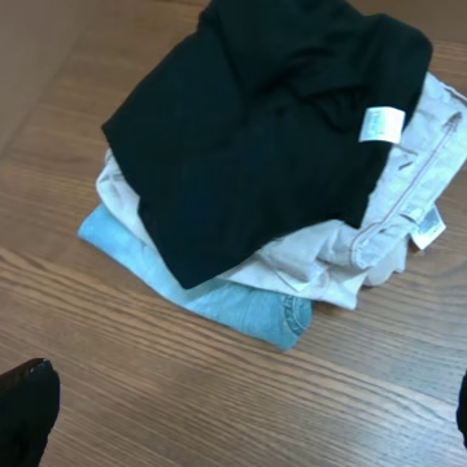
| sideways alignment to the black garment @ column 248, row 164 | Left: 1.0 cm |
| gripper lateral delta to the cloth @ column 270, row 315 | Right: 0.7 cm |
| the black garment @ column 248, row 164 forward distance from tips along the gripper's pointing direction | 22.9 cm |
| approach-axis distance from the jaw tips to the cloth @ column 270, row 315 | 19.5 cm |
